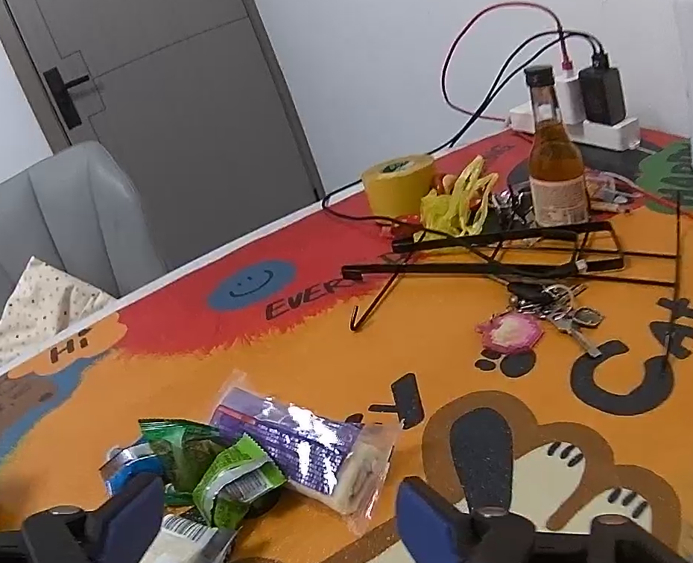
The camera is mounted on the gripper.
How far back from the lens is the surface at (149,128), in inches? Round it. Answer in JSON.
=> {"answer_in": 76}
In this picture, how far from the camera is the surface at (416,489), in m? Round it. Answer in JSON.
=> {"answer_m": 0.12}
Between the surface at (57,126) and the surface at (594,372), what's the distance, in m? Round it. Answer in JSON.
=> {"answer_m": 1.97}
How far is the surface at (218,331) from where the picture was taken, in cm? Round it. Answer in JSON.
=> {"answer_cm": 50}
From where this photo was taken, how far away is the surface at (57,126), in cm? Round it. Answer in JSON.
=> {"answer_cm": 177}
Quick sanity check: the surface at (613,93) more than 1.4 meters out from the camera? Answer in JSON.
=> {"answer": false}
